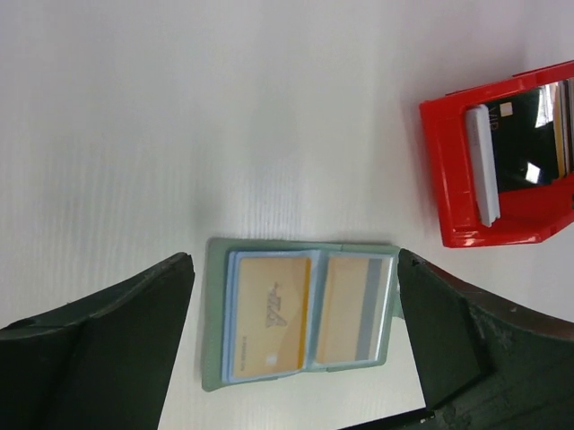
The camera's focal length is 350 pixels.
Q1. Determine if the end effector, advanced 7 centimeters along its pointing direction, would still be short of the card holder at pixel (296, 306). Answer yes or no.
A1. No.

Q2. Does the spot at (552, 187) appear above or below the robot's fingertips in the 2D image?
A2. Above.

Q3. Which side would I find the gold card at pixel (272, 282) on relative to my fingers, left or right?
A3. left

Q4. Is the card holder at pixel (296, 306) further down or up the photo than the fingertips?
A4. Down.

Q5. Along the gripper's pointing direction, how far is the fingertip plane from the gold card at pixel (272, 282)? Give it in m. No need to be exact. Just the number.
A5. 0.04

